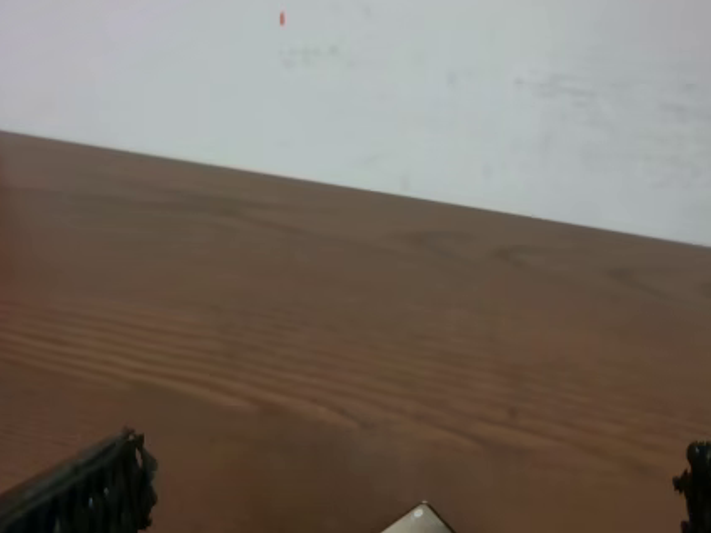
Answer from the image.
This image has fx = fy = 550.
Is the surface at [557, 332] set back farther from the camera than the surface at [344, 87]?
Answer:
no
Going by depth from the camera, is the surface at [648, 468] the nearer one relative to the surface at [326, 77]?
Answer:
yes
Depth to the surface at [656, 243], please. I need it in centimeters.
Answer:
Around 57.3 cm.
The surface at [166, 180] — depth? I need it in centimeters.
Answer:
It's roughly 60.2 cm from the lens.
